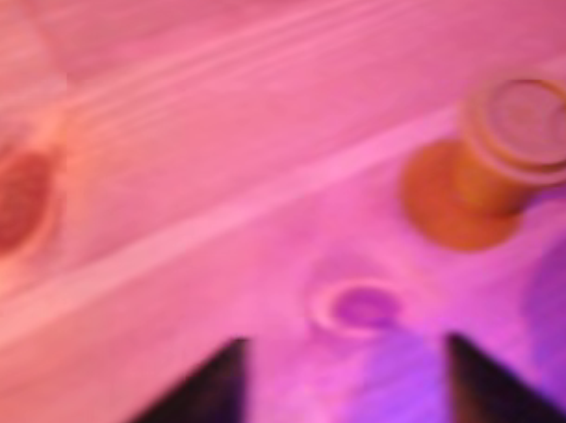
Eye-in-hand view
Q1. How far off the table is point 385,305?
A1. 0.0 inches

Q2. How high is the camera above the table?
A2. 7.1 inches

